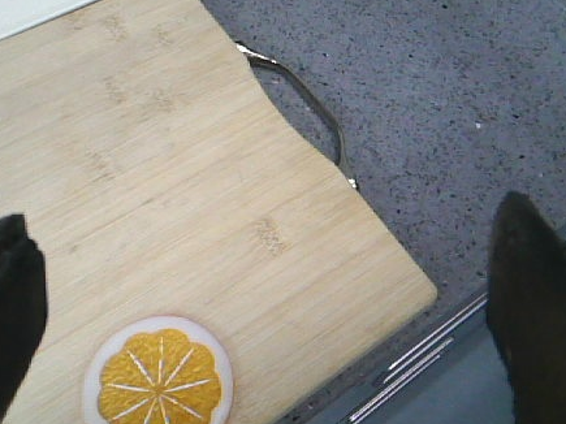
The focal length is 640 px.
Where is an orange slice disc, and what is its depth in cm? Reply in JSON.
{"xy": [159, 379], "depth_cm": 25.1}
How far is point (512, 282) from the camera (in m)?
0.098
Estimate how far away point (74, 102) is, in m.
0.327
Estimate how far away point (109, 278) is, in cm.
27.6
